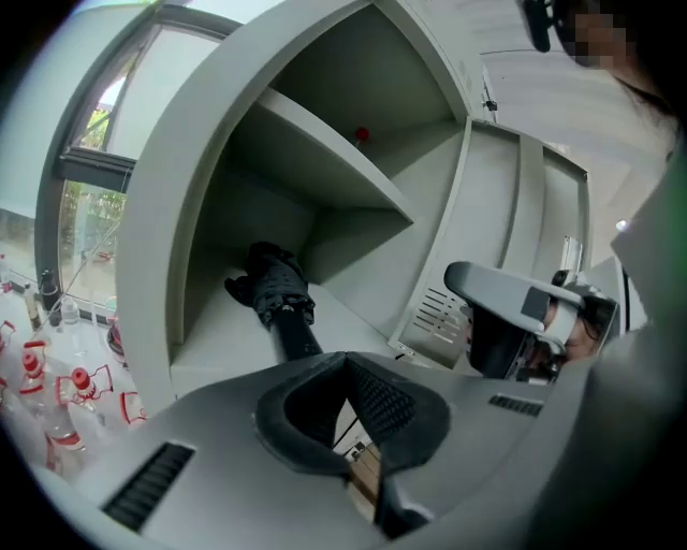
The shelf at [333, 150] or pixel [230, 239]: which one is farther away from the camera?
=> Pixel [230, 239]
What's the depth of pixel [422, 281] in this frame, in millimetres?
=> Roughly 208 millimetres
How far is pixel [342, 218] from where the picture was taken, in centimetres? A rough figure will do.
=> Roughly 40 centimetres
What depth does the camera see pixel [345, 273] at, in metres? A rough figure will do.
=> Roughly 0.35 metres
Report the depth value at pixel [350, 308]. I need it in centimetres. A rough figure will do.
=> Roughly 32 centimetres
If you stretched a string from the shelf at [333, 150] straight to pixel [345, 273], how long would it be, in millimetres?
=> Roughly 248 millimetres
